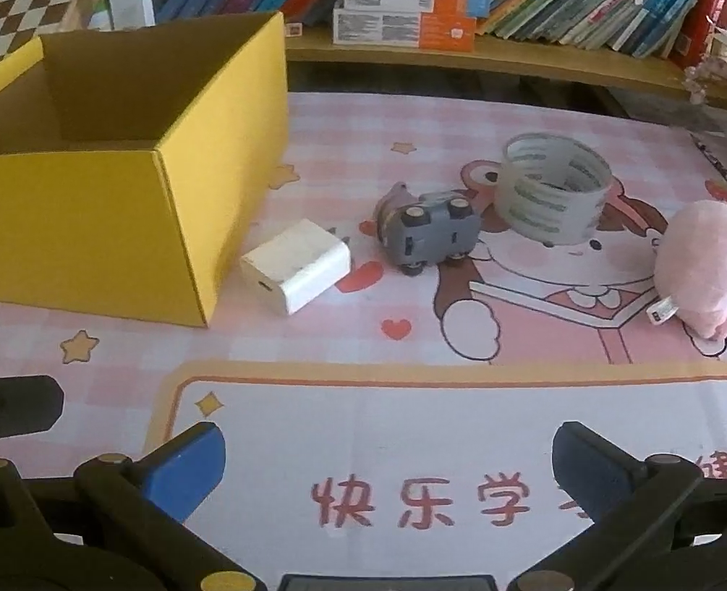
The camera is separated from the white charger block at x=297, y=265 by 0.30 meters.
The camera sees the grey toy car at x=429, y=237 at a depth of 0.32 meters.
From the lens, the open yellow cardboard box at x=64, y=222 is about 0.25 meters away.
